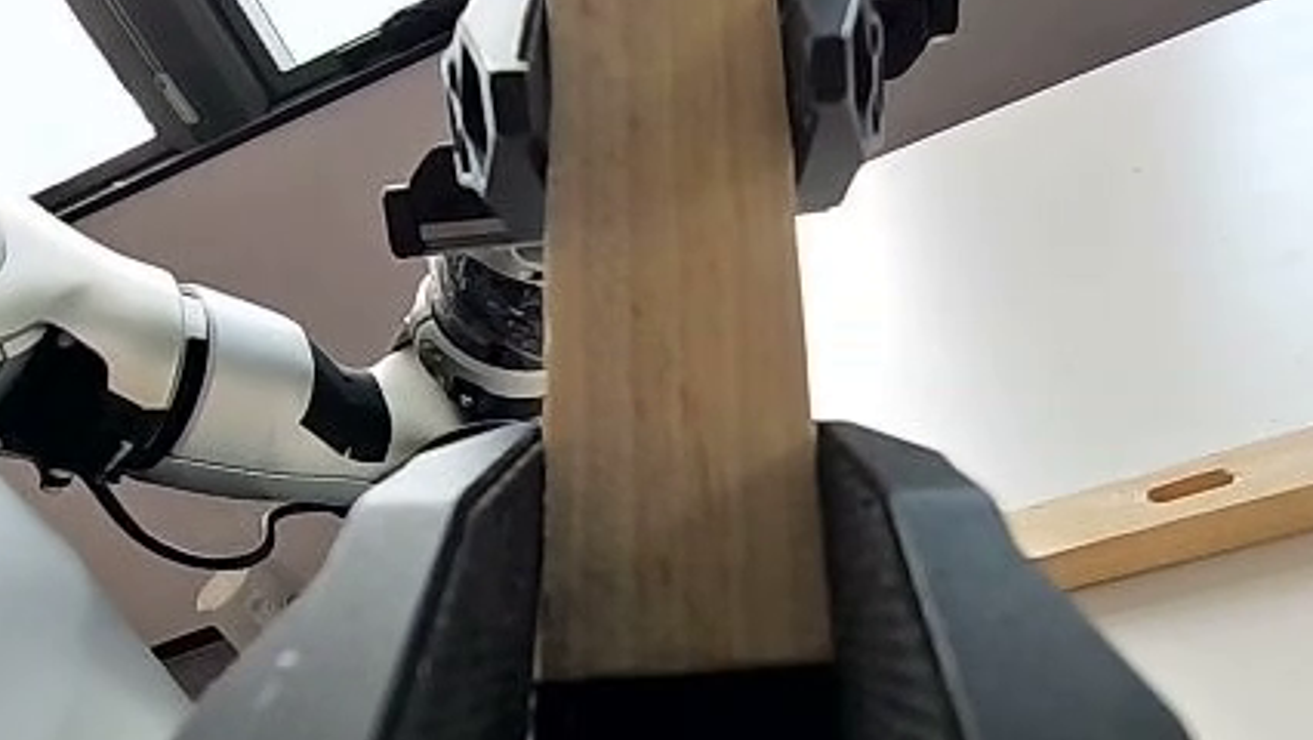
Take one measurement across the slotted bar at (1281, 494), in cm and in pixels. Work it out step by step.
Actual size ≈ 3.9 cm
Endpoints: (1267, 438), (1292, 533)
Size in the image = √((1292 − 1267)² + (533 − 438)²) = 98 px
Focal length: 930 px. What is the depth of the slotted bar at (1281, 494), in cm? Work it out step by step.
Distance = focal length × actual size / size in the image = 930 × 3.9 / 98 = 37.0 cm
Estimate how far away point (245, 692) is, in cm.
6.4
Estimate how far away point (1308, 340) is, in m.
0.42
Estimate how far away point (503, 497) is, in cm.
8.6
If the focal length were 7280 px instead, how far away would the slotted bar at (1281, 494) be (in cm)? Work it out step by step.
Distance = focal length × actual size / size in the image = 7280 × 3.9 / 98 = 289.7 cm
